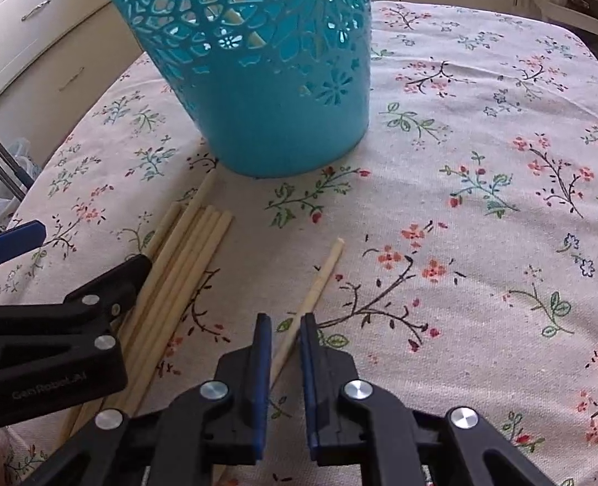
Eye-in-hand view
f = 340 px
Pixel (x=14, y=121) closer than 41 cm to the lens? no
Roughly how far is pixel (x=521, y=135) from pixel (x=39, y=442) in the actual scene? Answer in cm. Close to 31.8 cm.
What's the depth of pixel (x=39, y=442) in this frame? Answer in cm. Roughly 11.4 cm from the viewpoint.
